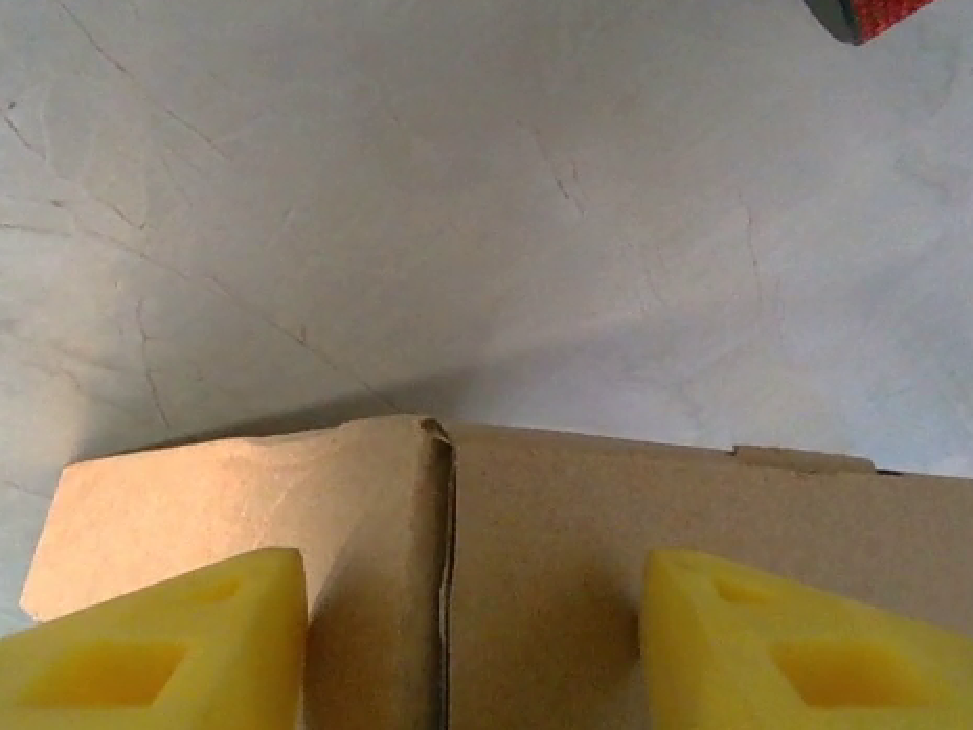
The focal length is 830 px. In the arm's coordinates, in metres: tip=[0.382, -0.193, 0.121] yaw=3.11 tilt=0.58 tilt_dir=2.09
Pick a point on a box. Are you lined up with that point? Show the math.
Box: pixel (473, 555)
Going straight down, the gripper lands at: (476, 591)
Gap right in the picture ~ 0.001 m
Gap up in the picture ~ 0.009 m
Picture right, in the arm's axes = (cos(yaw), sin(yaw)) = (cos(3.11), sin(3.11)) = (-1.000, 0.032)
Picture up, in the arm's axes = (-sin(yaw), cos(yaw)) = (-0.032, -1.000)
Move = gap right * picture right + gap up * picture up = 0.001 * (-1.000, 0.032) + 0.009 * (-0.032, -1.000) = (-0.001, -0.009) m
Target = tip + move = (0.382, -0.193) + (-0.001, -0.009) = (0.381, -0.202) m
Length of the move = sqrt((-0.001)**2 + (-0.009)**2) = 0.009 m
Lined up (within 0.02 m)? 0.009 < 0.02, so yes
